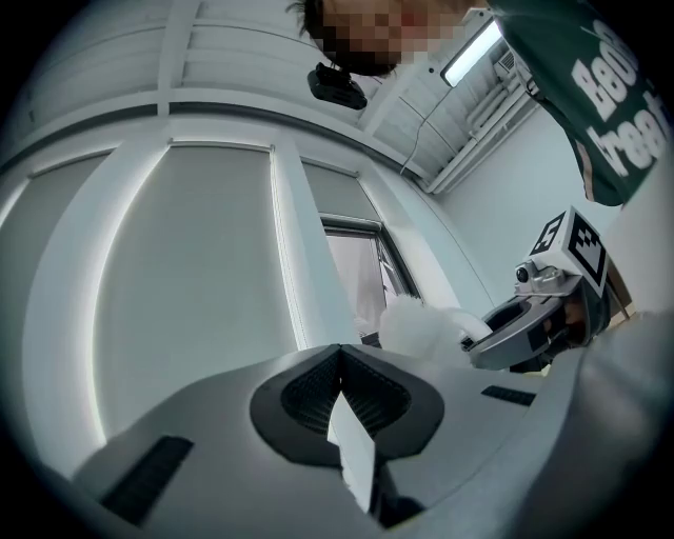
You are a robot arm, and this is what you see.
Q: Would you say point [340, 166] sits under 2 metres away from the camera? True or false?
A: True
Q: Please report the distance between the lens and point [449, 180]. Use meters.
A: 1.73
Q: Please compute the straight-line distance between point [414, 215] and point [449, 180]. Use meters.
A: 1.38
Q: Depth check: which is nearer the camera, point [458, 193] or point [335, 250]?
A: point [335, 250]
